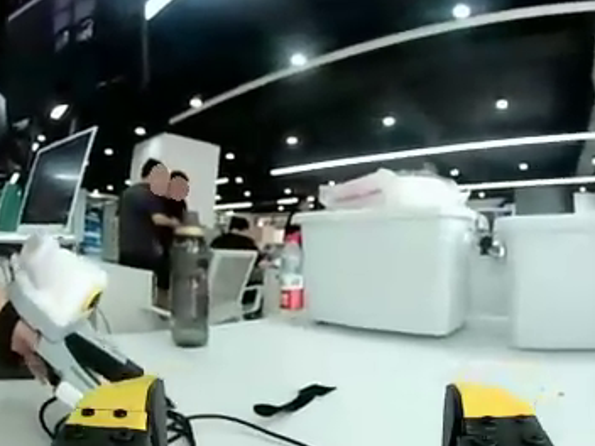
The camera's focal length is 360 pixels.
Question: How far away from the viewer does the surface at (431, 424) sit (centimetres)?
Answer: The surface at (431, 424) sits about 30.8 cm away.

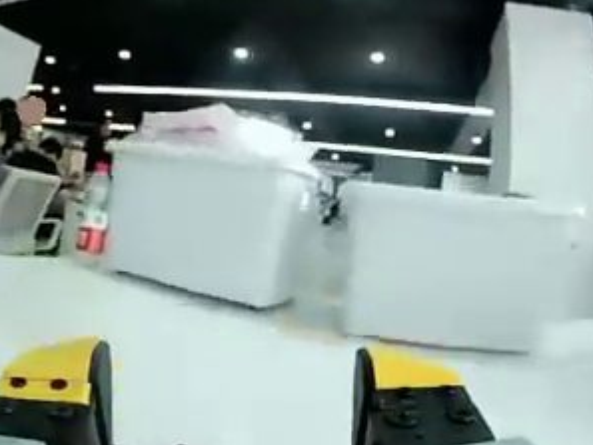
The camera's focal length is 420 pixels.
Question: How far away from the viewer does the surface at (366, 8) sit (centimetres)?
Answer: The surface at (366, 8) sits about 350.9 cm away.

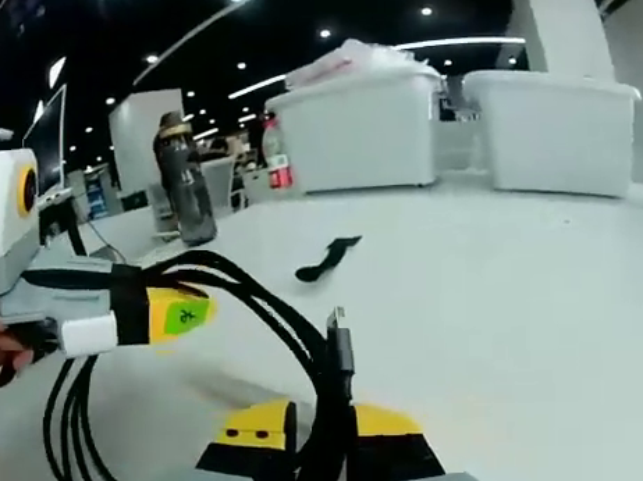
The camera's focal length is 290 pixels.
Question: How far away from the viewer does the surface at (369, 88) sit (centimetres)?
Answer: The surface at (369, 88) sits about 58.8 cm away.

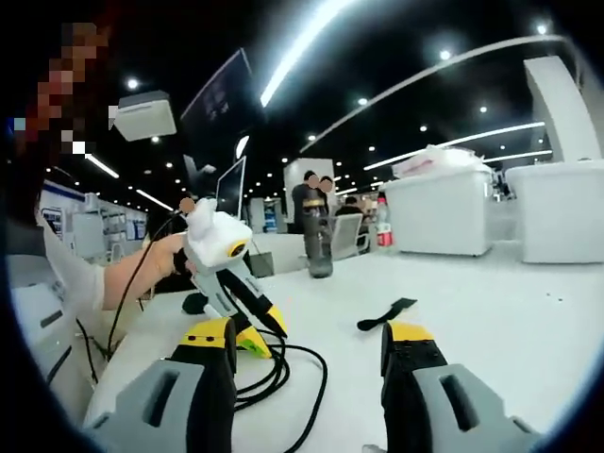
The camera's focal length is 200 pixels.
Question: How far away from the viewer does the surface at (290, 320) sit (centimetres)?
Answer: The surface at (290, 320) sits about 31.2 cm away.

